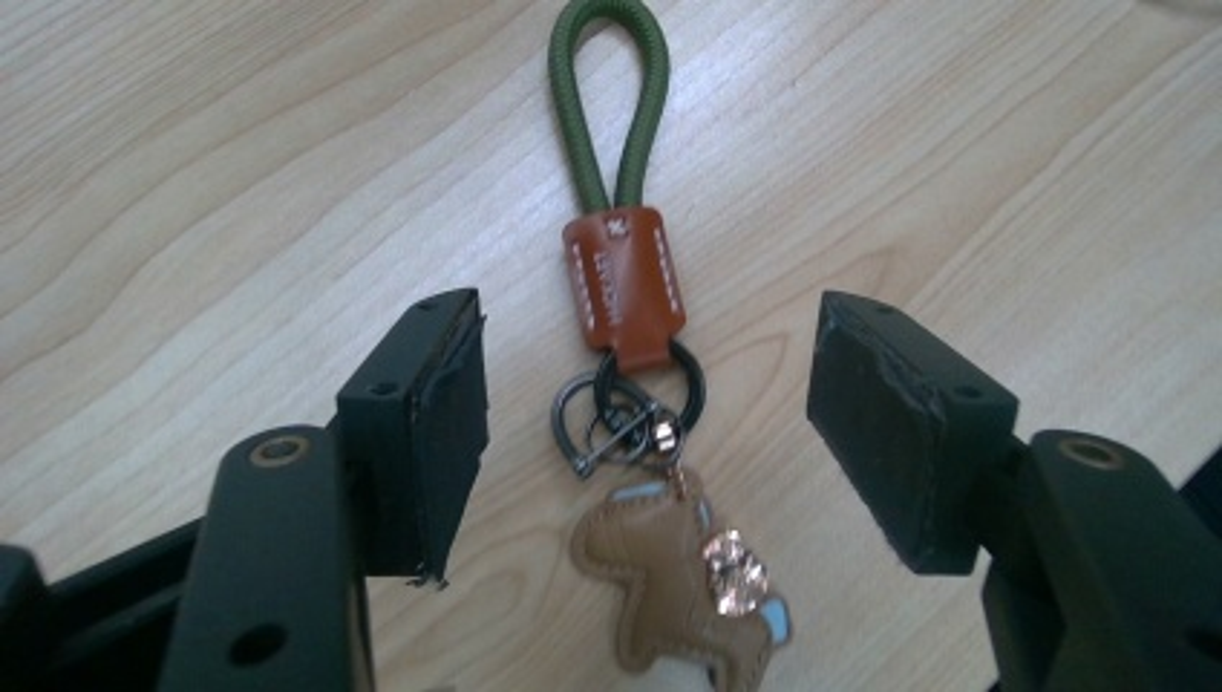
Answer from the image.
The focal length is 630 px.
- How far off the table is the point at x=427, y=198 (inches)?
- The point at x=427, y=198 is 0.0 in above the table.
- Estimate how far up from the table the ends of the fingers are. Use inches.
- To bring its tips level with the table, the hand must descend 2.1 in.
